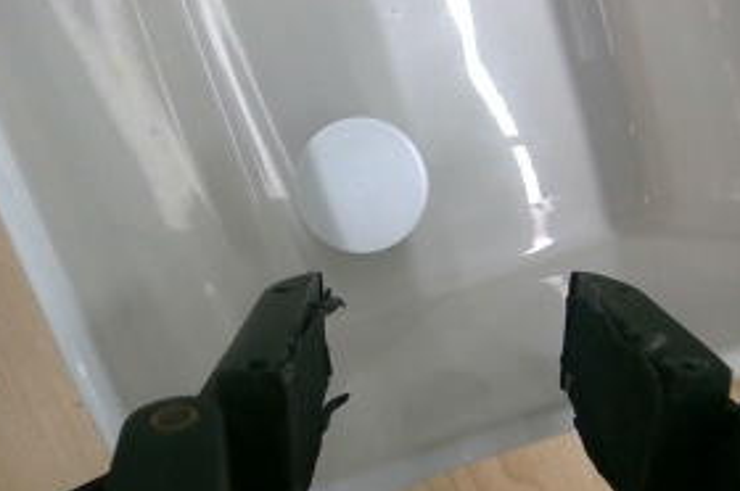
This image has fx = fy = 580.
Q1. Can I get the width of the small white disc near <363, 186>? I need it in centimetres.
A1. 4.0 cm

